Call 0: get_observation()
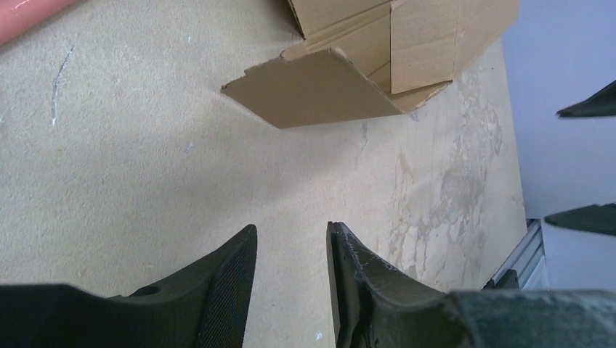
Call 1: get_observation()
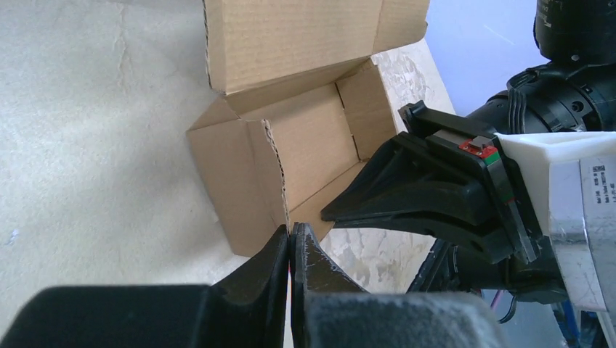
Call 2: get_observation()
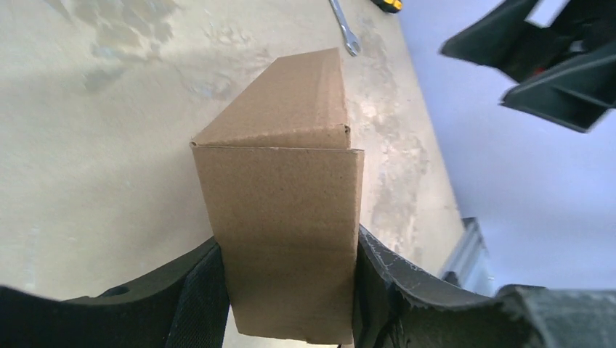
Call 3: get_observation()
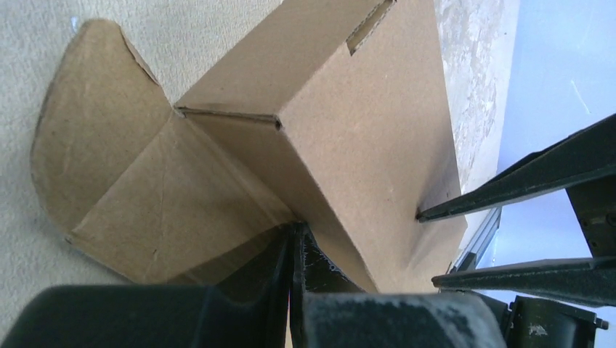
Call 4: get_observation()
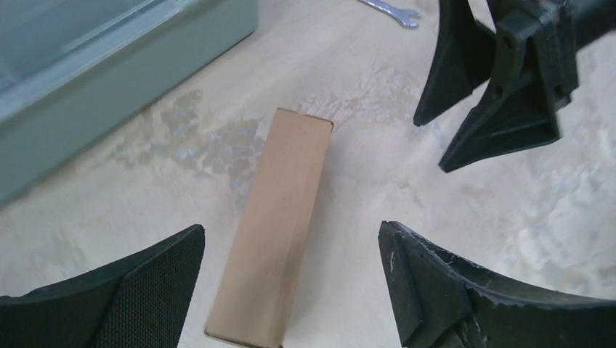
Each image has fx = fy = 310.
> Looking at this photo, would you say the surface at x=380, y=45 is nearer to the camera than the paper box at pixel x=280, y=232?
Nope.
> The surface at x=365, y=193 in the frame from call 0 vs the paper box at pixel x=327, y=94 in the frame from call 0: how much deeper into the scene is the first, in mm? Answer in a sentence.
The depth of the surface at x=365, y=193 in the frame from call 0 exceeds that of the paper box at pixel x=327, y=94 in the frame from call 0 by 118 mm.
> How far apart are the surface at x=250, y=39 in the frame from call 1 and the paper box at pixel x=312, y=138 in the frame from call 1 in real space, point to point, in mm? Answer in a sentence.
Taking depth into account, the surface at x=250, y=39 in the frame from call 1 and the paper box at pixel x=312, y=138 in the frame from call 1 are 143 mm apart.
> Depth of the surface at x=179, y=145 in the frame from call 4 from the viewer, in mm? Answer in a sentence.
The estimated depth of the surface at x=179, y=145 in the frame from call 4 from the camera is 356 mm.
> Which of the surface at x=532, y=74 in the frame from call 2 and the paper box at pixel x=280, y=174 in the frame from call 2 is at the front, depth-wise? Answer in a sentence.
The nearer to the camera, of the surface at x=532, y=74 in the frame from call 2 and the paper box at pixel x=280, y=174 in the frame from call 2, is the paper box at pixel x=280, y=174 in the frame from call 2.
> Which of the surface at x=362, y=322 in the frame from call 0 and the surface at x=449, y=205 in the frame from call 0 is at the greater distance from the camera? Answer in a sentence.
Between the surface at x=362, y=322 in the frame from call 0 and the surface at x=449, y=205 in the frame from call 0, the object deeper in the scene is the surface at x=449, y=205 in the frame from call 0.
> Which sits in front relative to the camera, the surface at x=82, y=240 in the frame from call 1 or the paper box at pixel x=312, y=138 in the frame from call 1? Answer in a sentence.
Of the surface at x=82, y=240 in the frame from call 1 and the paper box at pixel x=312, y=138 in the frame from call 1, the one in front from the camera's view is the surface at x=82, y=240 in the frame from call 1.
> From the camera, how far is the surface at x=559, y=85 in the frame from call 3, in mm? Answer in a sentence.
The z-distance from the camera to the surface at x=559, y=85 in the frame from call 3 is 495 mm.
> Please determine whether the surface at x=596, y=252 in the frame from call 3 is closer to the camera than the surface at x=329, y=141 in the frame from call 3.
Nope.
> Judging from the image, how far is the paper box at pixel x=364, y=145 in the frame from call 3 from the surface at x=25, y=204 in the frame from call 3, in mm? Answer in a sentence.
The distance of the paper box at pixel x=364, y=145 in the frame from call 3 from the surface at x=25, y=204 in the frame from call 3 is about 93 mm.
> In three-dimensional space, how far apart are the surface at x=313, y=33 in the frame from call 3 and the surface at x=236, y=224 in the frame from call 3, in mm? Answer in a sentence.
The vector from the surface at x=313, y=33 in the frame from call 3 to the surface at x=236, y=224 in the frame from call 3 has a length of 73 mm.
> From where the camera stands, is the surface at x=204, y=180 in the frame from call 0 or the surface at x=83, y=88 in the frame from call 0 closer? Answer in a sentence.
Of the surface at x=204, y=180 in the frame from call 0 and the surface at x=83, y=88 in the frame from call 0, the lower depth value goes to the surface at x=83, y=88 in the frame from call 0.
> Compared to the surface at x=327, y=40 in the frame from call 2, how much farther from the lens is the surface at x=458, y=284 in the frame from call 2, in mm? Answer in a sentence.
The extra depth of the surface at x=458, y=284 in the frame from call 2 over the surface at x=327, y=40 in the frame from call 2 is 130 mm.
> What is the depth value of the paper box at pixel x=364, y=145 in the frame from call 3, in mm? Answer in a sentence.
The distance between the camera and the paper box at pixel x=364, y=145 in the frame from call 3 comes out to 99 mm.
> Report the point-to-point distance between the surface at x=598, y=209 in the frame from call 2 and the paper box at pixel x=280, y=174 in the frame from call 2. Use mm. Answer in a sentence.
The distance from the surface at x=598, y=209 in the frame from call 2 to the paper box at pixel x=280, y=174 in the frame from call 2 is 700 mm.
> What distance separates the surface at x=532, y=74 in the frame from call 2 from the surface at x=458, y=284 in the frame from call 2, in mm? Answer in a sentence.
The distance of the surface at x=532, y=74 in the frame from call 2 from the surface at x=458, y=284 in the frame from call 2 is about 397 mm.
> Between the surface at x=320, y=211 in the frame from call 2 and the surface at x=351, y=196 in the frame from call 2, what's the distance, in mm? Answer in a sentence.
The surface at x=320, y=211 in the frame from call 2 and the surface at x=351, y=196 in the frame from call 2 sit about 11 mm from each other.
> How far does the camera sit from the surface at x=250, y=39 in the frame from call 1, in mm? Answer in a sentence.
From the look of it, the surface at x=250, y=39 in the frame from call 1 is 162 mm from the camera.
